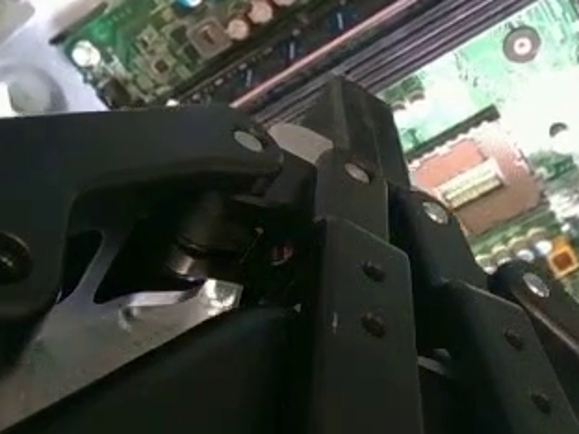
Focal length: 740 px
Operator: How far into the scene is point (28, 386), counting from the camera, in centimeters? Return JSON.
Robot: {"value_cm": 7.5}
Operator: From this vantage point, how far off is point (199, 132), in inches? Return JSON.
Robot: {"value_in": 4.2}
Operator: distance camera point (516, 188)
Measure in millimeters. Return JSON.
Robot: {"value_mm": 255}
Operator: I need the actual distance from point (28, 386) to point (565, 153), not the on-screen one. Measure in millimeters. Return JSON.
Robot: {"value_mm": 214}
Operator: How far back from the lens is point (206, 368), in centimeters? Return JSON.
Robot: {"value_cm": 7.8}
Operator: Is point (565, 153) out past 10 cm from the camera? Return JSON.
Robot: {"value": true}
